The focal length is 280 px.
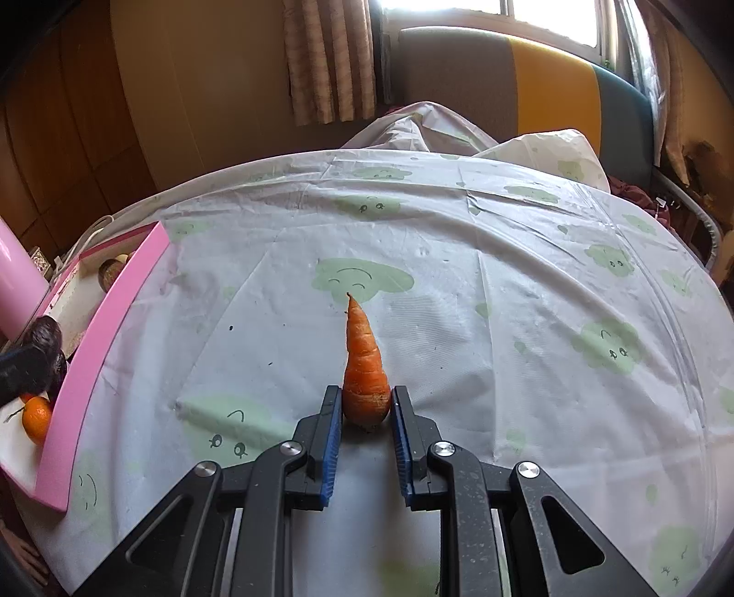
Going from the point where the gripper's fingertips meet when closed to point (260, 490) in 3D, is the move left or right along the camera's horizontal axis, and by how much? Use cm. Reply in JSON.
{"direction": "left", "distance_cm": 2.8}

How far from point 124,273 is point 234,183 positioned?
22.1 cm

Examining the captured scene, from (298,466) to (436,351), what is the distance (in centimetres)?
9.5

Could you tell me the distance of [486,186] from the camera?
0.895 ft

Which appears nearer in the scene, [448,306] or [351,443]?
[351,443]

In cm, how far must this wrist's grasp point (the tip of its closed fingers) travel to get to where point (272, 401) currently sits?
4.8

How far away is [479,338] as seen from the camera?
5.75 inches

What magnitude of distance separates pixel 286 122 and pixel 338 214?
42.95 inches

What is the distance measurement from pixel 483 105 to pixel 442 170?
69.2 centimetres

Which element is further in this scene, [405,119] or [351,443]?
[405,119]

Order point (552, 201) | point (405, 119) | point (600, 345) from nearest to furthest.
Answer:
point (600, 345), point (552, 201), point (405, 119)

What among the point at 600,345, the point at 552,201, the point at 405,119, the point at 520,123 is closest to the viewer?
the point at 600,345

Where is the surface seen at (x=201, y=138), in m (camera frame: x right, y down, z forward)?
(-0.834, -0.927, 1.035)

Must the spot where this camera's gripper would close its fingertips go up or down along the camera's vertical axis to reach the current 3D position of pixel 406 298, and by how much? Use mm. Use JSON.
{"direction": "up", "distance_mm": 50}

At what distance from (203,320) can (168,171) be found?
66.53 inches

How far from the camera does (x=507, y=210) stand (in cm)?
23.6

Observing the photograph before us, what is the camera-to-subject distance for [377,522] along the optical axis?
0.298 feet

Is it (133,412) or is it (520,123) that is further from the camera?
(520,123)

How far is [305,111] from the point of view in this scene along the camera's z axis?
2.678ft

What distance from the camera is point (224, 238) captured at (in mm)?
247

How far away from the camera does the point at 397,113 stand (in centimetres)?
57.2

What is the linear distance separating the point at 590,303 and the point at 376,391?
16.6 cm

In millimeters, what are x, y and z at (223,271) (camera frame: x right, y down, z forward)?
(-117, -41, 211)

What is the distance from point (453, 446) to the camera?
0.261ft

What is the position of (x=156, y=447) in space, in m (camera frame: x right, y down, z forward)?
(-0.115, 0.070, 0.113)

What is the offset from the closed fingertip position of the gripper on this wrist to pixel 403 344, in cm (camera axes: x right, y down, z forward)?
(2.0, -2.4, 2.1)

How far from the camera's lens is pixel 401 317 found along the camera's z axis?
16.3cm
